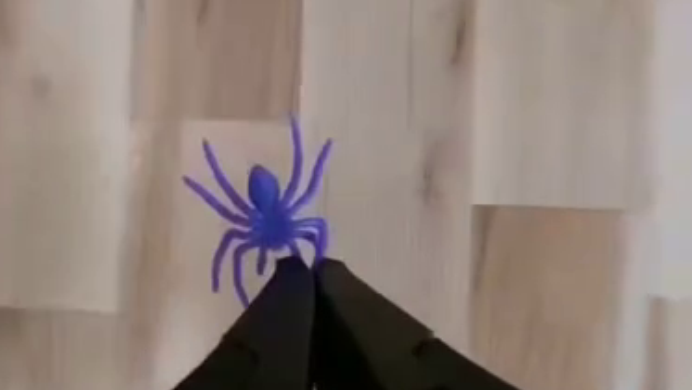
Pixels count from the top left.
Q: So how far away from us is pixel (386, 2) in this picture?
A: 153 mm.
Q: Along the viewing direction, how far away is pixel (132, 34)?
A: 146 mm.
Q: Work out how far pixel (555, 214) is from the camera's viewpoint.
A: 158 mm.
